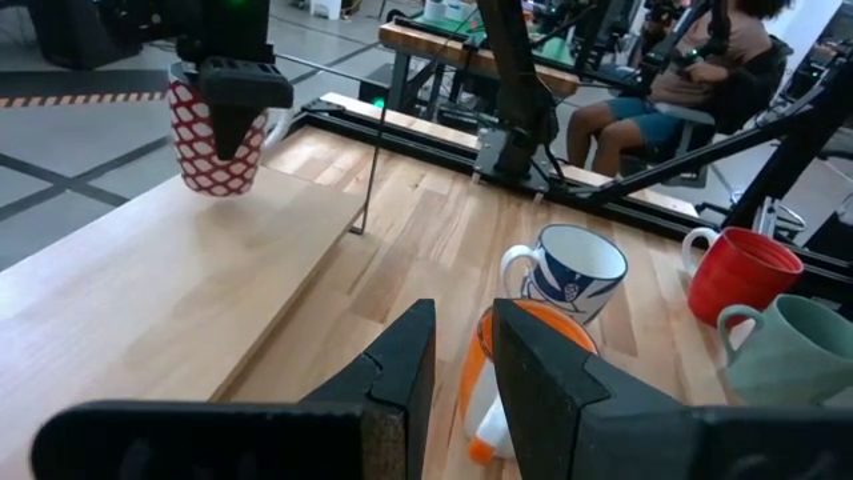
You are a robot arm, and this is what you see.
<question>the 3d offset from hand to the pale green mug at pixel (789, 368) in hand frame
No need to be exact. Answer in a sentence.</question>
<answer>Getting the fingertips onto the pale green mug at pixel (789, 368) requires moving 324 mm to the right, 189 mm down and 239 mm forward.</answer>
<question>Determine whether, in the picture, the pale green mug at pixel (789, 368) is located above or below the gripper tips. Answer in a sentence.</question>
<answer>In the picture, the pale green mug at pixel (789, 368) is below the gripper tips.</answer>
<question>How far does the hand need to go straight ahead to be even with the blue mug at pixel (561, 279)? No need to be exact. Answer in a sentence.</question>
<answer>The approach-axis offset between the TCP and the blue mug at pixel (561, 279) is 253 mm.</answer>
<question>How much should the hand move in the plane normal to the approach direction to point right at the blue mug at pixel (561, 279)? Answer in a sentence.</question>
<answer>Aligning the claw with the blue mug at pixel (561, 279) in gripper coordinates takes 106 mm to the right and 104 mm down.</answer>
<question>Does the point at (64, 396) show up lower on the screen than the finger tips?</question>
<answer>Yes.</answer>
